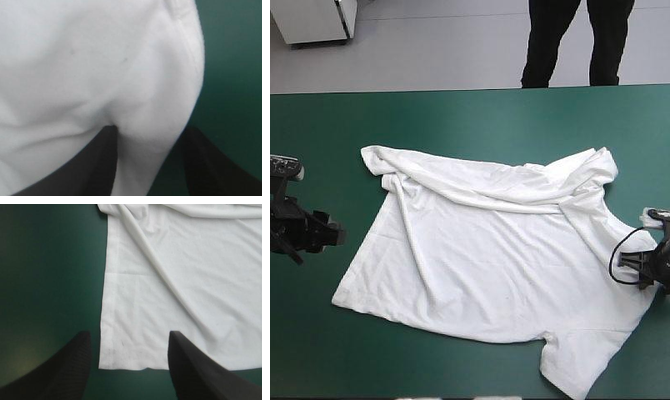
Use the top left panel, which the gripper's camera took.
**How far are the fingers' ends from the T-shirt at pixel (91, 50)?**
That's about 2.2 in.

